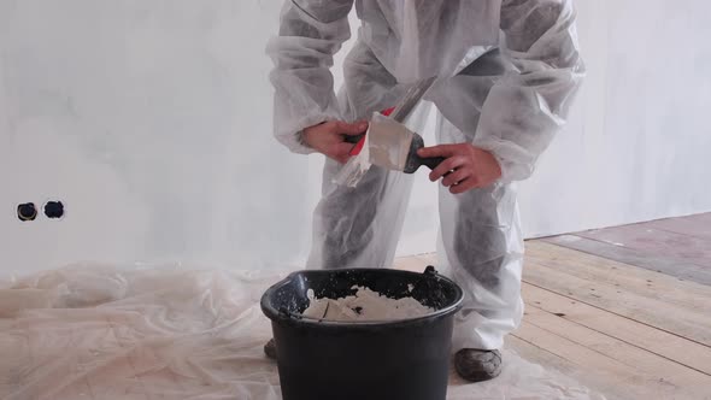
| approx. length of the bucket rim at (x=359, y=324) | 36.1 centimeters |
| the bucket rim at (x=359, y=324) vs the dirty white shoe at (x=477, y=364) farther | The dirty white shoe |
